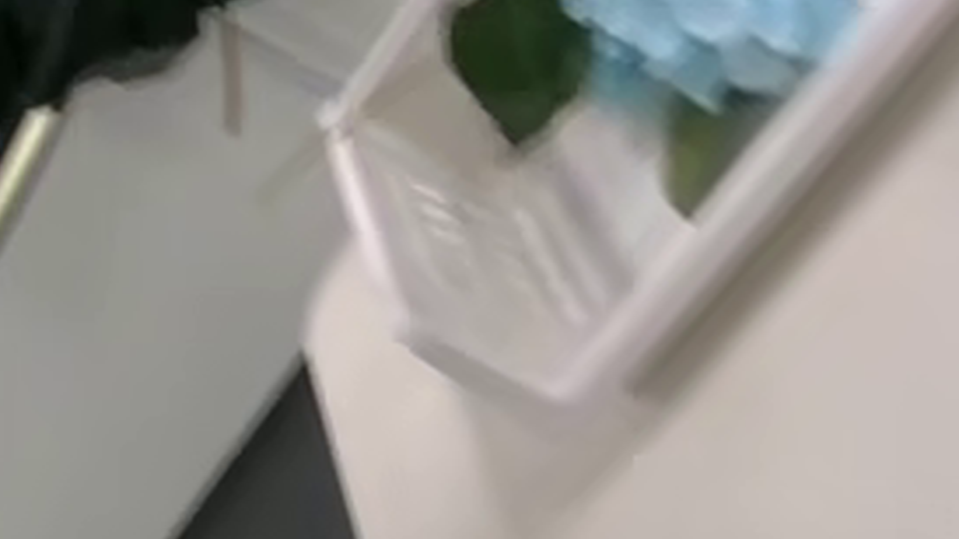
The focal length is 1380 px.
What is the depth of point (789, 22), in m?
0.62
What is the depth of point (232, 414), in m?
2.81
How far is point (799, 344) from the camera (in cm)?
59.1
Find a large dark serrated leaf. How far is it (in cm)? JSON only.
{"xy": [519, 57], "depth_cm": 73.1}
